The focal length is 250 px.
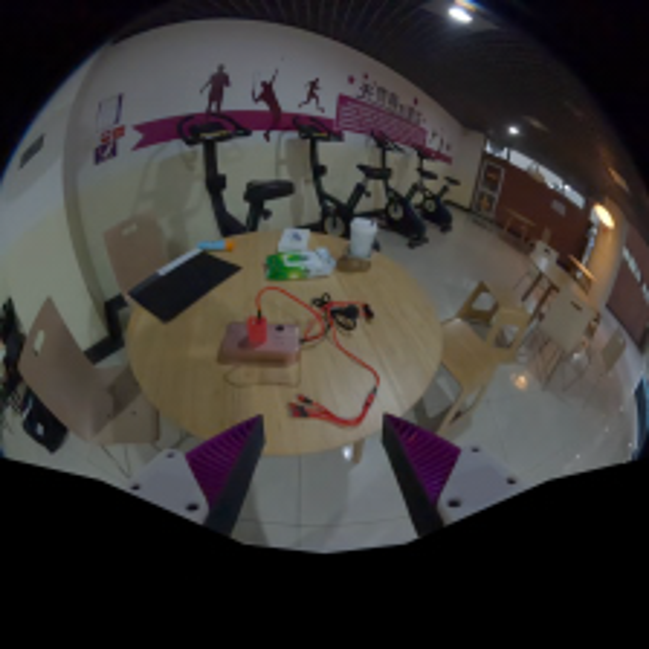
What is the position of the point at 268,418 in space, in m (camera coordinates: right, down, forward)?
(-0.099, 0.165, 0.412)

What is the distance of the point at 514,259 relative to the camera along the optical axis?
3627 mm

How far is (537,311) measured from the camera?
57.47 inches

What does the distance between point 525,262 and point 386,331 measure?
5.098 meters

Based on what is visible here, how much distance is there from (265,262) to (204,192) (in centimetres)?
160.0

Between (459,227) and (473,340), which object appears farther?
(459,227)

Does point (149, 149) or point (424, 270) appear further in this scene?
point (424, 270)

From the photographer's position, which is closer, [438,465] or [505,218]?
[438,465]

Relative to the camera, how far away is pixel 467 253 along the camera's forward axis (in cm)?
327.7

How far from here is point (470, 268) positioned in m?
2.896

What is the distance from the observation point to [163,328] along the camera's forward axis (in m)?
0.534

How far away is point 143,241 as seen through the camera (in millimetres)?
1119

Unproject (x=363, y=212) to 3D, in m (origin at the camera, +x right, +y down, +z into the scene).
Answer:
(0.582, -1.665, 3.535)

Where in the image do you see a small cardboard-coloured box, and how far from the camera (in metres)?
(265, 337), 0.498 metres

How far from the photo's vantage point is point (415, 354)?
0.565 m

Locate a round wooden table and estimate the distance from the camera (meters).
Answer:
(204,363), 0.480 meters

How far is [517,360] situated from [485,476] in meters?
2.309

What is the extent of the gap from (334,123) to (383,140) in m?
0.681

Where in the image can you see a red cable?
[346,421]

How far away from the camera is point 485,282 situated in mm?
1664
